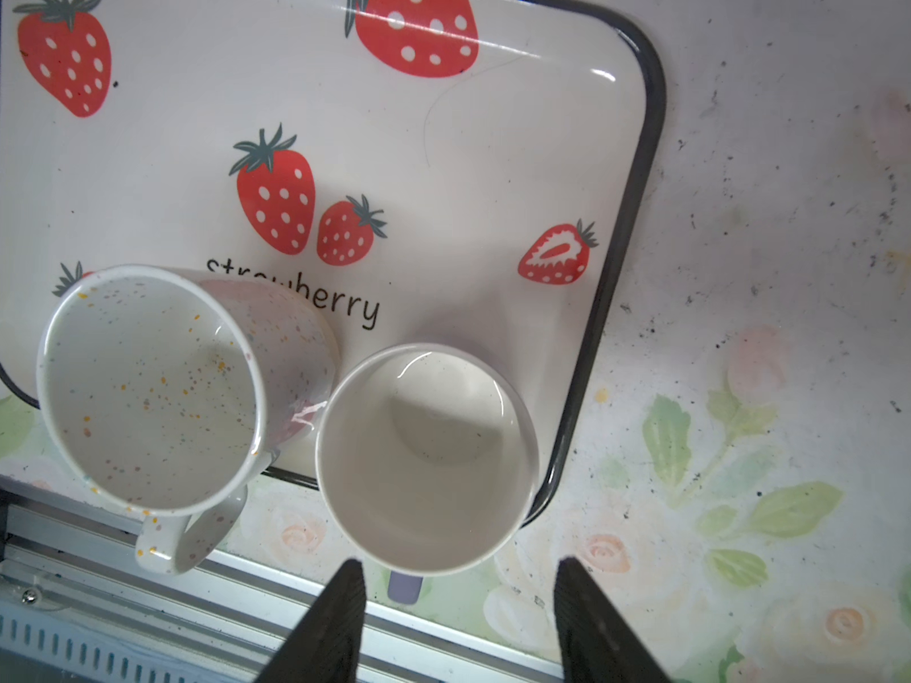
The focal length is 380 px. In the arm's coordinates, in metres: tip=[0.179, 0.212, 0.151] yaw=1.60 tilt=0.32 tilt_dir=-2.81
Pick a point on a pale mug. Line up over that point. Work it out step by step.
Pale mug: pixel (187, 363)
Where the gripper would land: (478, 412)
Gap right in the image ≈ -0.159 m
Gap up in the image ≈ 0.032 m
Image right, in the arm's axes = (cos(yaw), sin(yaw)) = (cos(1.60), sin(1.60)) = (-0.029, 1.000)
Image up, in the arm's axes = (-sin(yaw), cos(yaw)) = (-1.000, -0.029)
Move = gap right × image right + gap up × image up = -0.159 × (-0.029, 1.000) + 0.032 × (-1.000, -0.029) = (-0.027, -0.160) m
Goal = tip + move = (0.179, 0.212) + (-0.027, -0.160) = (0.152, 0.052) m
Length of the move = √((-0.027)² + (-0.160)²) = 0.162 m
Lined up already (within 0.02 m)? 0.162 ≥ 0.02, so no
